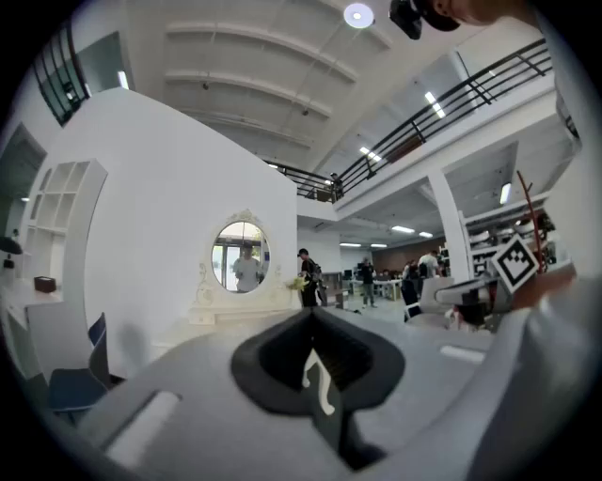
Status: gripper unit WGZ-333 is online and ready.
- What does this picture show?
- A fisheye view of a bright, high-ceilinged indoor space with a white vanity and oval mirror, white shelves, an upper level with railings, and several people in the background.
- What's the distance to the table at pixel (221, 319) from the camera position? Report lengths in metres. Answer in a sentence.
- I'd say 0.84 m.
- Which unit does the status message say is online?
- WGZ-333
- I'm trying to figure out if point (218, 280) or point (373, 249) is closer to the camera. Which? Tell me briefly.
- point (218, 280)
- depth of point (384, 242)
Report lengths in metres. Answer in a sentence.
- It's about 5.47 m away.
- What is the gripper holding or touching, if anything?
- Nothing that can be seen.
